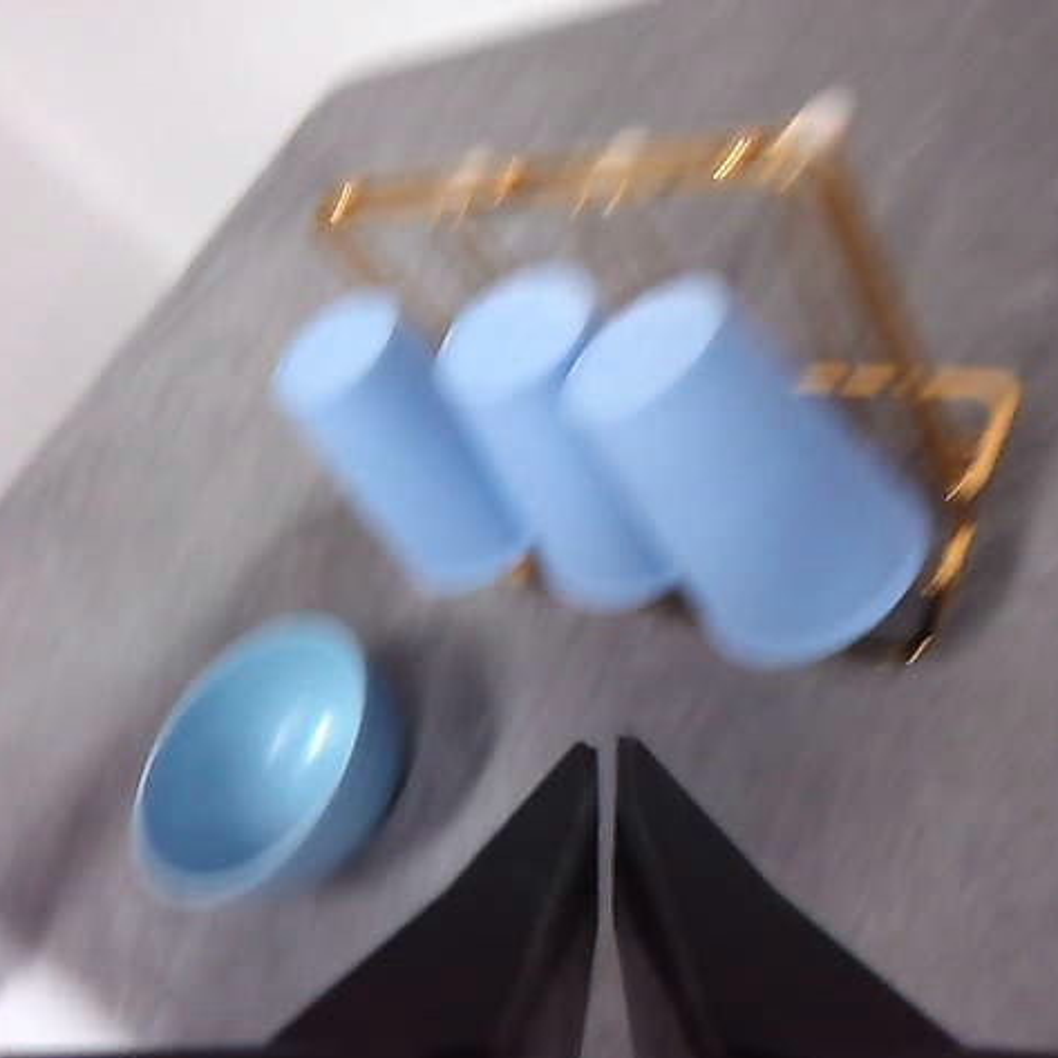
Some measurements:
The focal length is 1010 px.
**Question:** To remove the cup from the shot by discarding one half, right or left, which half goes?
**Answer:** right

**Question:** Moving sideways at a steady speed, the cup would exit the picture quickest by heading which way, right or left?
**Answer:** right

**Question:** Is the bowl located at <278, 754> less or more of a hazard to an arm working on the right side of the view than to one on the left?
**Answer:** less

